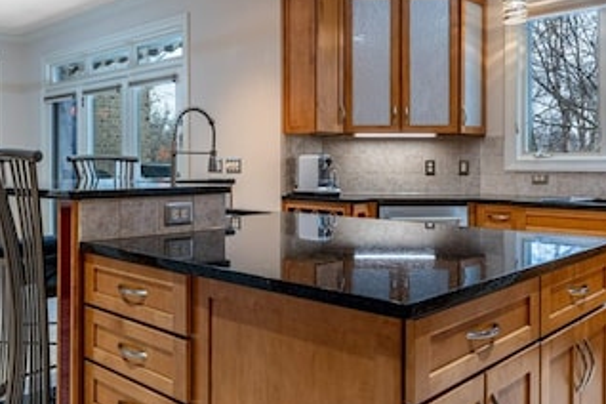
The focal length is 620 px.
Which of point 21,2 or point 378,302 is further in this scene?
point 21,2

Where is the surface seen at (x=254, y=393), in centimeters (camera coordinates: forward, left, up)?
(147, 12, -45)

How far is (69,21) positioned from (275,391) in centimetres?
640

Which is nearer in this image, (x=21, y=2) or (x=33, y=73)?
(x=21, y=2)

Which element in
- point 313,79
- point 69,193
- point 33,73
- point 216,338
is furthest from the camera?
point 33,73

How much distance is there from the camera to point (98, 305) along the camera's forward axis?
1892 millimetres

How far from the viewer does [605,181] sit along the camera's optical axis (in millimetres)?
4287

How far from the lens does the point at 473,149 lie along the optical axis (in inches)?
192

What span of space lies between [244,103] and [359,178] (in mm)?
1077

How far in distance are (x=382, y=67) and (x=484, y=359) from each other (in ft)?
11.1

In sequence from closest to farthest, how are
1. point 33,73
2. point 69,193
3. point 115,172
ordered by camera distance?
1. point 69,193
2. point 115,172
3. point 33,73

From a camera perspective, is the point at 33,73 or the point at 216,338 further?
the point at 33,73

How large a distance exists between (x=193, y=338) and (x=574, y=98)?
380cm

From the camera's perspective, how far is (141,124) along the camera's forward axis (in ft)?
20.0

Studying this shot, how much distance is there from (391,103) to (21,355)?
3.14m

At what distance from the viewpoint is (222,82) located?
498cm

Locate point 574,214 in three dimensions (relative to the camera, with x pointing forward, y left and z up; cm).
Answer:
(376, -160, -6)

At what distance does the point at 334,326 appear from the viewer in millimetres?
1298

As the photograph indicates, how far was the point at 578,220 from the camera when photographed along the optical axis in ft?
12.3

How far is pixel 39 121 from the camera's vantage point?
7491 mm

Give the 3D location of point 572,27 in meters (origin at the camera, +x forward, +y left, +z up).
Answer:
(4.46, -1.92, 1.26)

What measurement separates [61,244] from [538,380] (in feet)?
4.71

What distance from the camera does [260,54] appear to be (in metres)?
4.66
